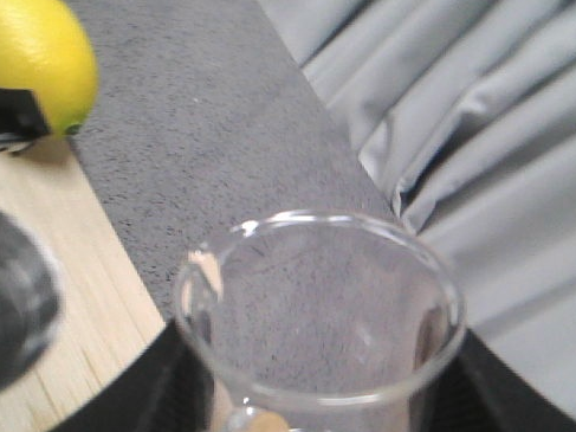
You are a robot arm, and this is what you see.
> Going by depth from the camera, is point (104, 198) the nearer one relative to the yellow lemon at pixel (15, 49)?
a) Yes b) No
b
